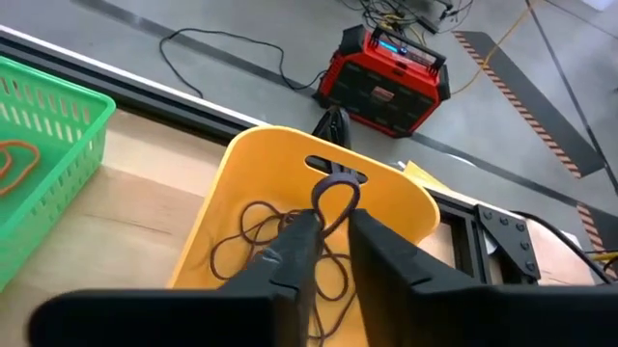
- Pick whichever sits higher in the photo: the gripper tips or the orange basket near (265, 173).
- The orange basket near (265, 173).
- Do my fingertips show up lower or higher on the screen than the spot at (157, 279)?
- Higher.
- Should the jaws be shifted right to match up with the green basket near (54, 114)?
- Nope.
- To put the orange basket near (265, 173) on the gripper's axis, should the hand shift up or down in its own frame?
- Down.
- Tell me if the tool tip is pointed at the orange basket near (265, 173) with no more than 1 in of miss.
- Nope.
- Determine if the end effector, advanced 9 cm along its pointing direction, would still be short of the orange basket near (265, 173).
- Yep.
